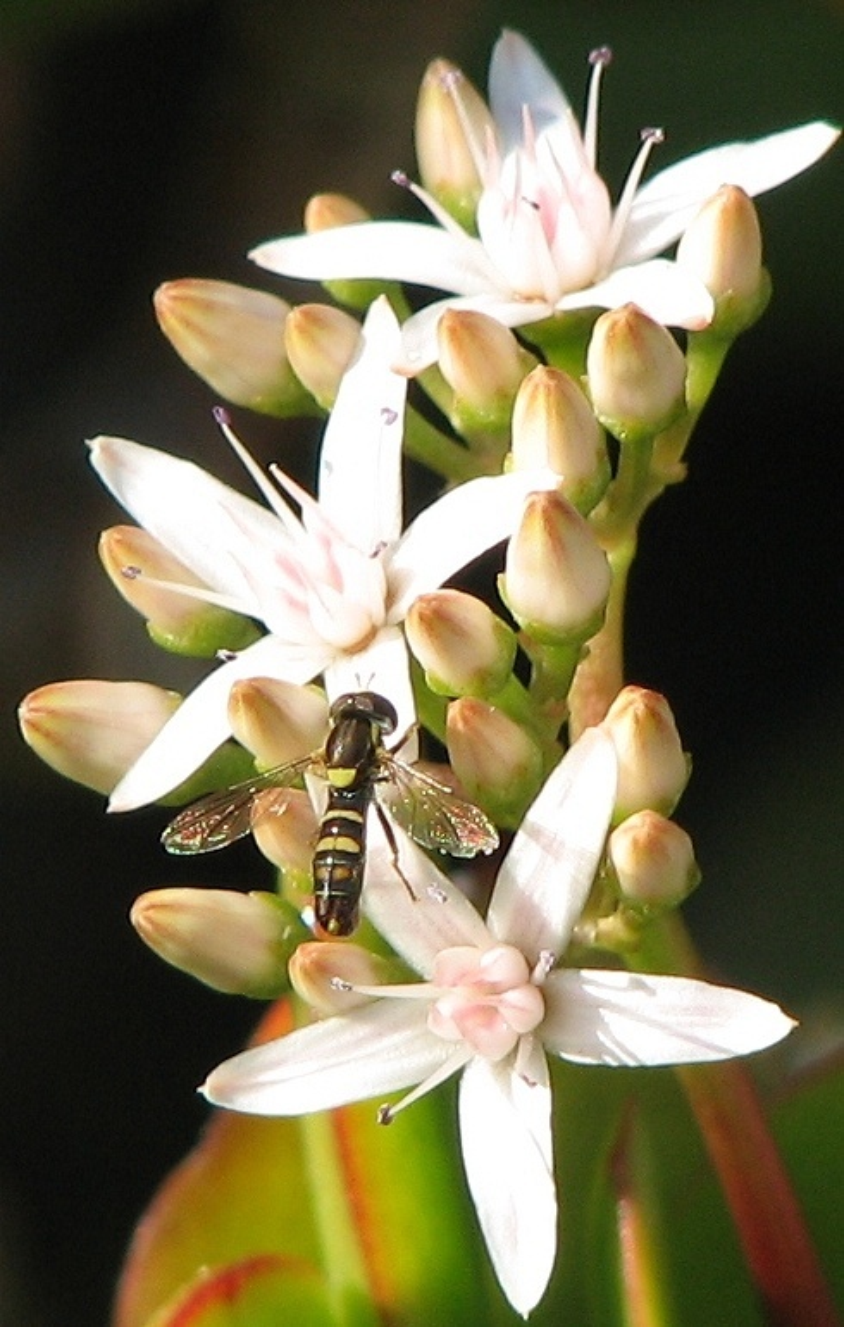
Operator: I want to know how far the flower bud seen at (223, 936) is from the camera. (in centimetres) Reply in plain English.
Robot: Looks like 9.6 centimeters.
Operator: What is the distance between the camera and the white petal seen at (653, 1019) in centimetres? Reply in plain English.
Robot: Looks like 9.1 centimeters.
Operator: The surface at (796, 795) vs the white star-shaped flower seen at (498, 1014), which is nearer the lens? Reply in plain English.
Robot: Looks like the white star-shaped flower seen at (498, 1014).
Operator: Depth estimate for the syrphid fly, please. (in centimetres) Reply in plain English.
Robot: 9.3 centimeters from the camera.
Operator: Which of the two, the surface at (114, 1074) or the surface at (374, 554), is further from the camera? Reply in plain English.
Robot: The surface at (114, 1074) is farther.
